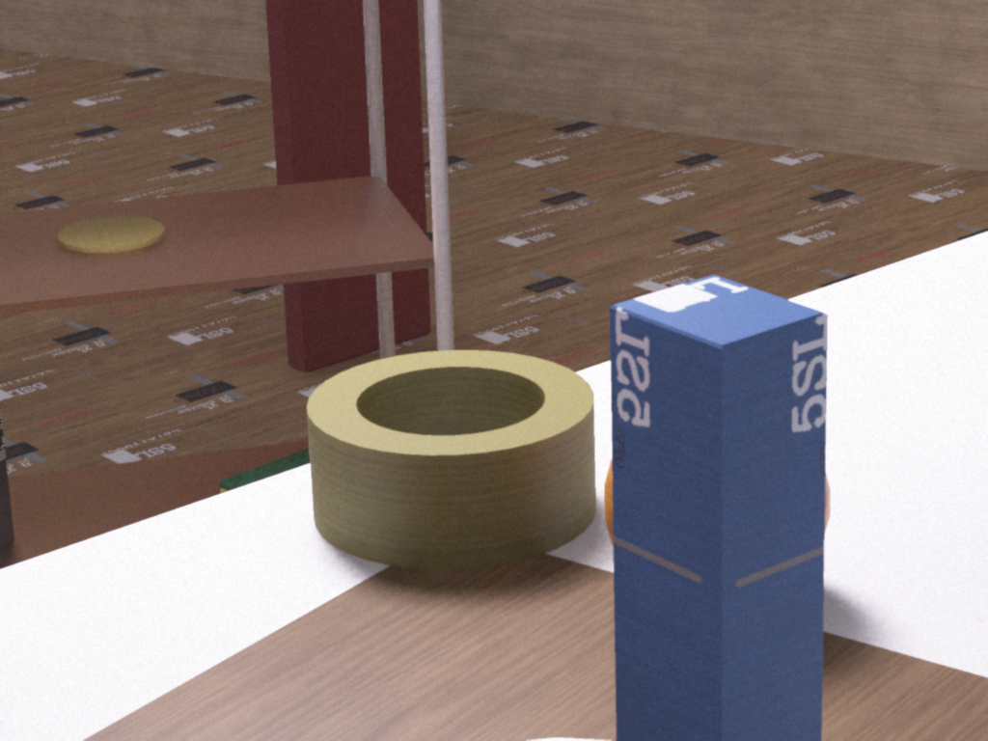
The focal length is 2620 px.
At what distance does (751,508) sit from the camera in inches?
28.32

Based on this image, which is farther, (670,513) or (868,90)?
(868,90)

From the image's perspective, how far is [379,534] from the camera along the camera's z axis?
39.92 inches

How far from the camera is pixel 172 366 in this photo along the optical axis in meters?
3.222

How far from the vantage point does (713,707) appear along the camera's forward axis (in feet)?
2.416

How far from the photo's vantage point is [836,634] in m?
0.950

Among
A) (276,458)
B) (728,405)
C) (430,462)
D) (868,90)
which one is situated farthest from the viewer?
(868,90)

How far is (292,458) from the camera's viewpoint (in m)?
2.219

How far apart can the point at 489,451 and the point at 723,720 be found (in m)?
0.278

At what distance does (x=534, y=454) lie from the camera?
3.298ft

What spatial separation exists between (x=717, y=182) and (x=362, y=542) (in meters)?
2.909

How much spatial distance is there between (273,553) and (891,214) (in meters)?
2.772

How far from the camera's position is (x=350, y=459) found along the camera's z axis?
1011 millimetres

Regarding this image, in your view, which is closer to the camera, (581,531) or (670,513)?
(670,513)

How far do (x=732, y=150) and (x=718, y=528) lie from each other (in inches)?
132.53

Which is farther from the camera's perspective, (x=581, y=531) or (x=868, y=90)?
(x=868, y=90)

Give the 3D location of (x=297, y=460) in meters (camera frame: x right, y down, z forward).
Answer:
(-0.166, 0.076, 2.215)

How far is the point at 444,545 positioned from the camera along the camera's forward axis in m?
1.008

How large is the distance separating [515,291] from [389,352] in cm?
114.4

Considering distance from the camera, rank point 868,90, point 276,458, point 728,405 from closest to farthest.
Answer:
point 728,405
point 276,458
point 868,90

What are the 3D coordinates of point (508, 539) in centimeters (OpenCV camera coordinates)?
(0.6, 6.5, 101.1)

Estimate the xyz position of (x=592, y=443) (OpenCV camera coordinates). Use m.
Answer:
(0.039, 0.029, 1.042)

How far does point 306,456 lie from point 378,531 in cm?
121.4
